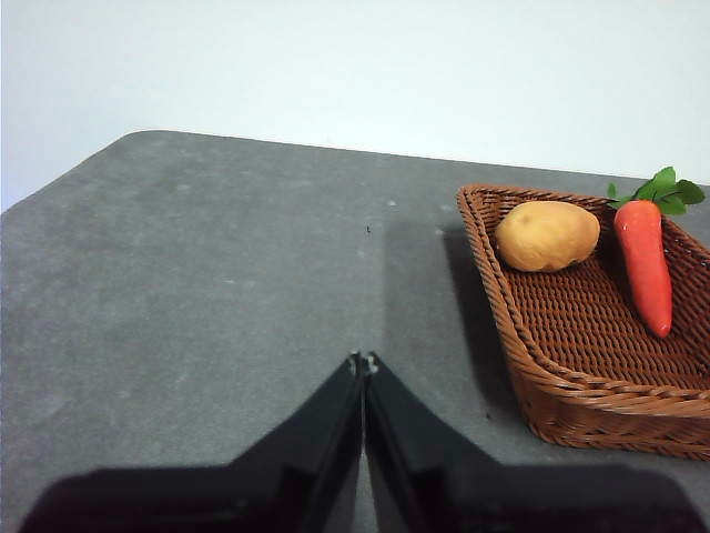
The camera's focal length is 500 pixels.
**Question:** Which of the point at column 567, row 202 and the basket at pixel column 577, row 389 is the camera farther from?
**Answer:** The point at column 567, row 202.

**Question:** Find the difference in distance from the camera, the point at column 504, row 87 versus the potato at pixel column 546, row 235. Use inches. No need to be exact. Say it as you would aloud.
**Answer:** Eleven inches.

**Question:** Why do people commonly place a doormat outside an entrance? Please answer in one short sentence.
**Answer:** A doormat lets people wipe dirt and moisture from their shoes before they enter.

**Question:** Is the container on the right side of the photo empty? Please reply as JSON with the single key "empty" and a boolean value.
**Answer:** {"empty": false}

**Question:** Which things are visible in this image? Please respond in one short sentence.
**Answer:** A brown woven basket holding a yellowish potato-like item and a red pepper-like item with green leaves stands on a grey surface, with dark gripper fingers in the foreground.

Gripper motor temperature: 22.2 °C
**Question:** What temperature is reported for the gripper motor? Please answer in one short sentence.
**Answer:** The gripper motor temperature is reported as 22.2 °C.

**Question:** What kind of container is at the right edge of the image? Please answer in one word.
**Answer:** Basket

